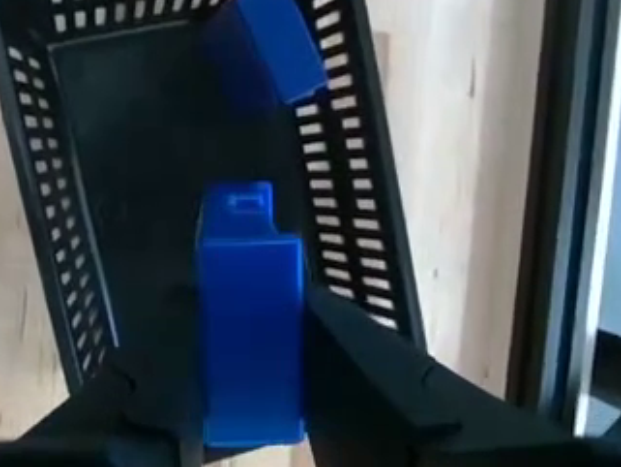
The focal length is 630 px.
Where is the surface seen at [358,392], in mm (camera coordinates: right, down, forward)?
(5, 18, 76)

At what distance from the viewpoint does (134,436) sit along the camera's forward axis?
0.06 metres

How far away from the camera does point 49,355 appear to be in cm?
22.1

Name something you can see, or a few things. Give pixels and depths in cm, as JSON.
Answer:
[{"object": "blue block", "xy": [248, 316], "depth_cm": 9.5}, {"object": "basket", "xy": [18, 142], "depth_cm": 16.0}]

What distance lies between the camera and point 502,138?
0.28m

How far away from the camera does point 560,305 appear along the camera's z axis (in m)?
0.28

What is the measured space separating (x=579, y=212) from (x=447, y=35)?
3.54 inches

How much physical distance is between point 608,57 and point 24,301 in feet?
0.82

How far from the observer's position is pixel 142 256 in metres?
0.23

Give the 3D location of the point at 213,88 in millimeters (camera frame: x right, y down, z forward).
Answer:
(-36, -54, 229)

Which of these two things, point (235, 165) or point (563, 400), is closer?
point (235, 165)

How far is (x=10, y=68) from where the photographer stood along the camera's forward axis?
0.517ft

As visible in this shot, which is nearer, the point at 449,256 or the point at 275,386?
the point at 275,386

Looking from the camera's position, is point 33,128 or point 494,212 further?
point 494,212

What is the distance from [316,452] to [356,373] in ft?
0.07

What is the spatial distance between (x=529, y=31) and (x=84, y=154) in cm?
19.2

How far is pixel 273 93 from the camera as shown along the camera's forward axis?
0.586ft

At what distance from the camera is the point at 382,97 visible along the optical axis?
0.652 feet
